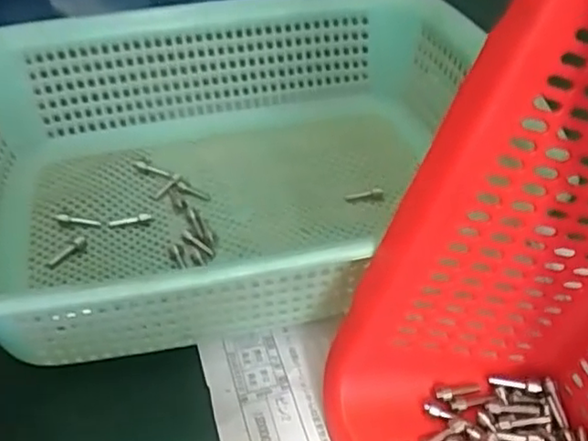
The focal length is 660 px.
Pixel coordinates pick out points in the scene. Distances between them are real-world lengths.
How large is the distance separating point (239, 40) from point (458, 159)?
228mm

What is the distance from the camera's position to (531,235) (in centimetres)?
24.0

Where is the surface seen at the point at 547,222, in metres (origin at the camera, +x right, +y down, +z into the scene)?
(0.093, 0.001, 0.238)

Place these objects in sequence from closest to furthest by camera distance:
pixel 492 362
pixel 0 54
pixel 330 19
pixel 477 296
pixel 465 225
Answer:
1. pixel 465 225
2. pixel 477 296
3. pixel 492 362
4. pixel 0 54
5. pixel 330 19

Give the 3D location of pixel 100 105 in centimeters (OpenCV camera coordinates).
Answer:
(-11.6, -6.9, 41.1)

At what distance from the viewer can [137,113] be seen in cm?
42.1

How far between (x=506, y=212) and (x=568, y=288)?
5.7 centimetres

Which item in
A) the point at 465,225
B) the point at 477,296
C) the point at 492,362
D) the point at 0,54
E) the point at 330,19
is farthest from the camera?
the point at 330,19

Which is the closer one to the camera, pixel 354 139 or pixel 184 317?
pixel 184 317

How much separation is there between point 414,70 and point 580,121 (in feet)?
0.738

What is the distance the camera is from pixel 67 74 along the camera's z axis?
39.6 centimetres

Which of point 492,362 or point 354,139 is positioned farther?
point 354,139

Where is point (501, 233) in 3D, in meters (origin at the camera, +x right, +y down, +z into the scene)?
(0.077, 0.005, 0.239)

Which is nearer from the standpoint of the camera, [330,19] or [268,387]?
[268,387]

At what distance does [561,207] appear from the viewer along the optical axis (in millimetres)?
235

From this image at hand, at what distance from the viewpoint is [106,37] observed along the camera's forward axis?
391mm

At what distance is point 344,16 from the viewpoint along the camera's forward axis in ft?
1.369

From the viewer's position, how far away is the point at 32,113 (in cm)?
39.8

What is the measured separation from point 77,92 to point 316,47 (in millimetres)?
147

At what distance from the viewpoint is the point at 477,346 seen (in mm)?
279

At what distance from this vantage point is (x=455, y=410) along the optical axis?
27.7 cm

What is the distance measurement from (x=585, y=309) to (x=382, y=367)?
89 millimetres

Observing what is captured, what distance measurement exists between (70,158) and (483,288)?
270 millimetres
